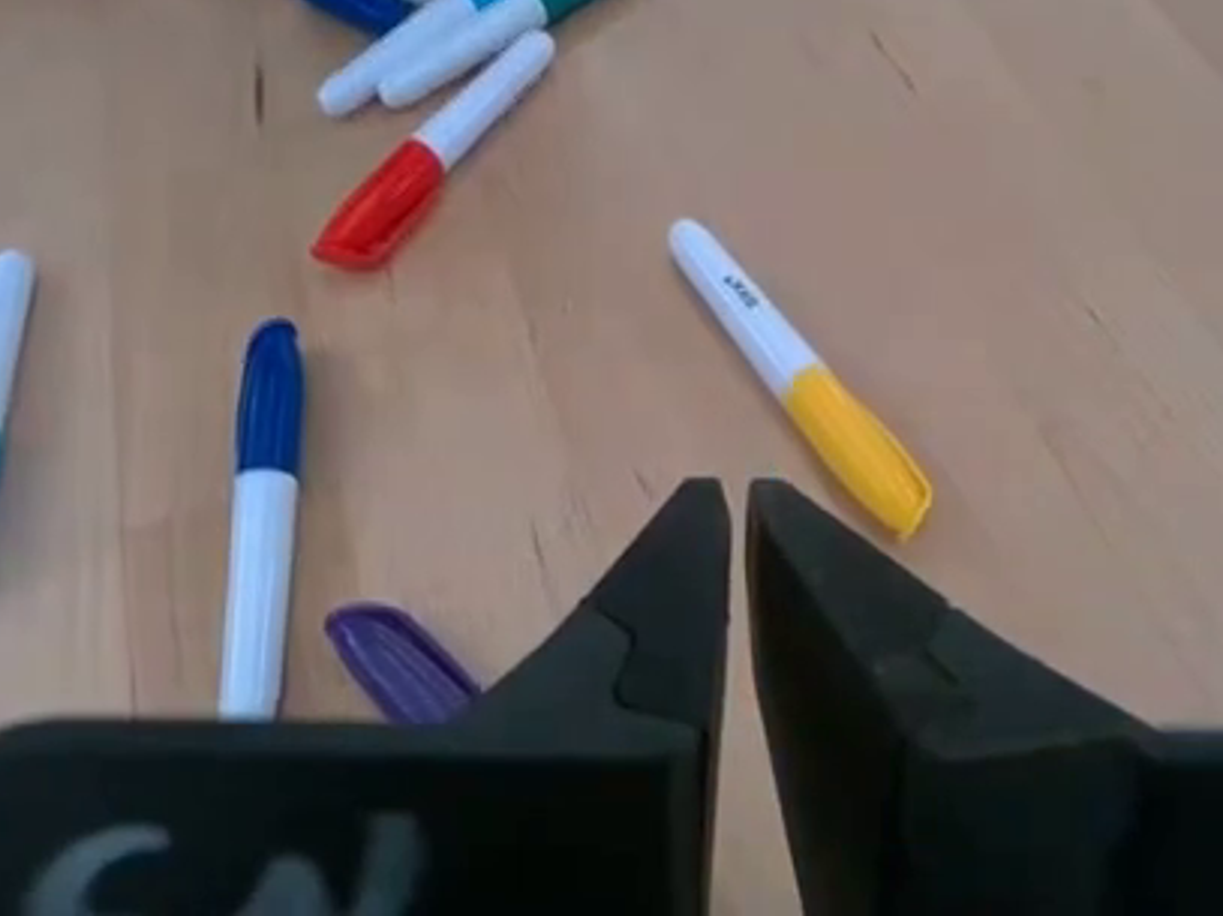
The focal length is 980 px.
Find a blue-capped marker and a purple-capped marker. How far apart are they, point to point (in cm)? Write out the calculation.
Blue-capped marker: at (344, 91), depth ≈ 26.0 cm
Purple-capped marker: at (419, 686), depth ≈ 17.5 cm
Difference in the image plane ≈ 13.7 cm
Depth difference = 26.0 - 17.5 = 8.5 cm
Distance = √(difference in the image plane² + depth difference²) = √(13.7² + 8.5²) = 16.1 cm
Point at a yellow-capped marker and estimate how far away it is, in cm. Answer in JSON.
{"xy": [851, 439], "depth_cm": 19.3}
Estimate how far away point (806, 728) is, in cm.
8.3
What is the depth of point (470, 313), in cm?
22.8
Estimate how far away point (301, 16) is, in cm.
28.9
